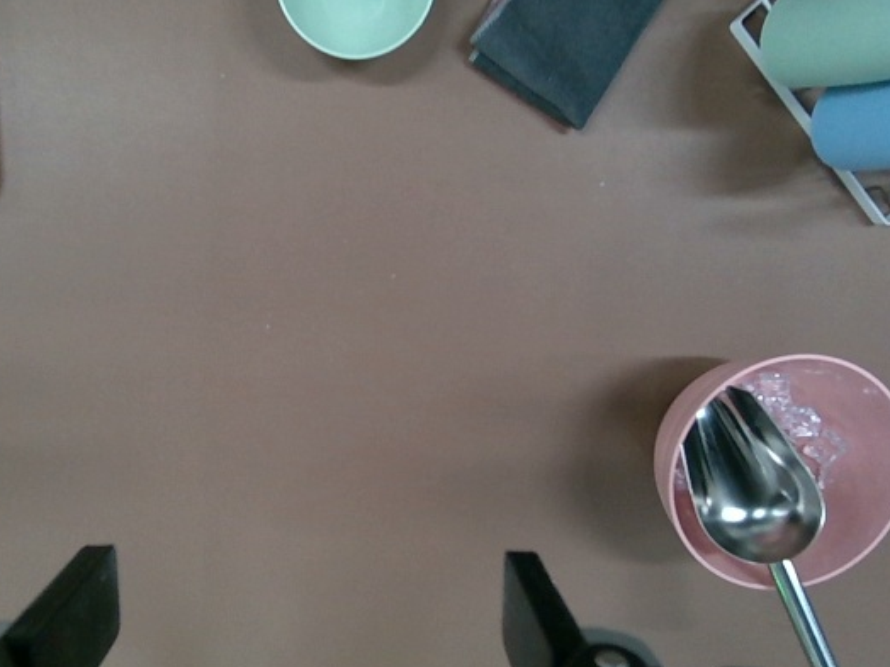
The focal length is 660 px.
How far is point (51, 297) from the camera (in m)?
0.57
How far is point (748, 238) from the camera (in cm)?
57.2
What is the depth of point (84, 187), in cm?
55.2
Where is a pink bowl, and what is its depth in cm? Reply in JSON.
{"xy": [855, 404], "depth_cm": 54.1}
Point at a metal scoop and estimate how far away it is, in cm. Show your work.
Pixel: (756, 494)
Endpoints: (744, 559), (821, 500)
Span in the image = √((821 - 744)² + (559 - 500)²) = 97 px
Physical span ≈ 7.6 cm
Depth = focal length × physical span / span in the image = 660 × 7.6 / 97 = 51.7 cm
